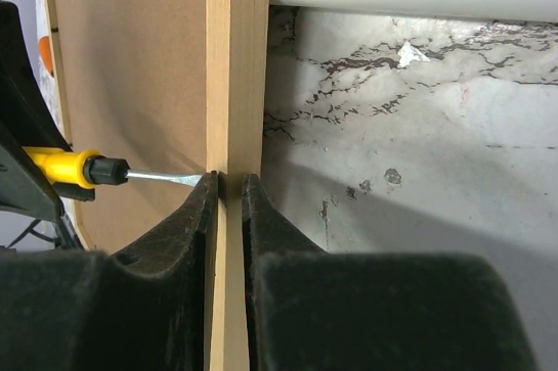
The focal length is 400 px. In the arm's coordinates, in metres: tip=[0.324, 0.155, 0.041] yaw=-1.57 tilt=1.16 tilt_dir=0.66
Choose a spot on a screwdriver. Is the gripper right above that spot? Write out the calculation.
Screwdriver: at (86, 168)
Going straight down, the gripper lands at: (234, 182)
Gap right in the image ≈ -0.075 m
Gap up in the image ≈ 0.000 m
Image right, in the arm's axes = (cos(yaw), sin(yaw)) = (cos(-1.57), sin(-1.57)) = (0.001, -1.000)
Image up, in the arm's axes = (-sin(yaw), cos(yaw)) = (1.000, 0.001)
Move = gap right × image right + gap up × image up = -0.075 × (0.001, -1.000) + 0.000 × (1.000, 0.001) = (0.000, 0.075) m
Target = tip + move = (0.324, 0.155) + (0.000, 0.075) = (0.324, 0.230) m
Length of the move = √(0.000² + 0.075²) = 0.075 m
Lined up (within 0.02 m)? 0.075 ≥ 0.02, so no
